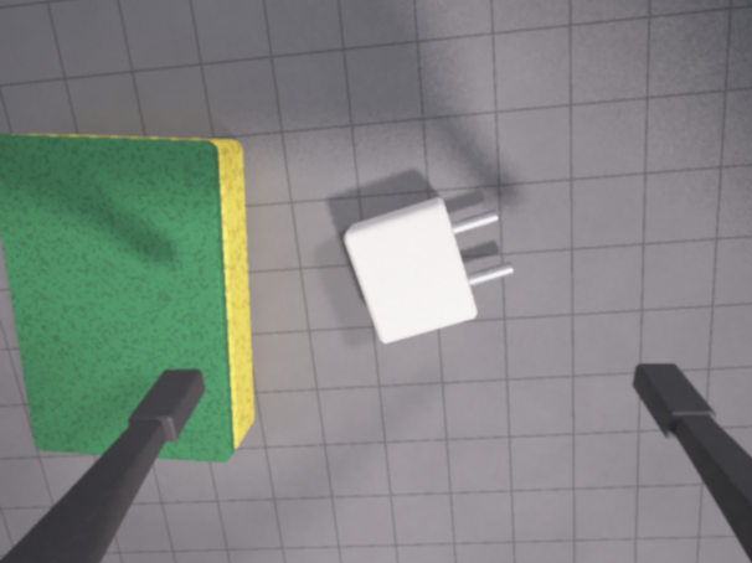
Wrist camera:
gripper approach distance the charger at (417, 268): 5.1 centimeters.
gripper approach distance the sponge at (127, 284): 4.6 centimeters.
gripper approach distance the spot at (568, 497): 5.2 centimeters.
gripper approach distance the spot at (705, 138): 7.4 centimeters.
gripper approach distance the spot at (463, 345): 6.4 centimeters.
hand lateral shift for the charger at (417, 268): Right: 0.1 centimeters.
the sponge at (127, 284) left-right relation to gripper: Left.
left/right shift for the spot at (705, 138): Right: 9.7 centimeters.
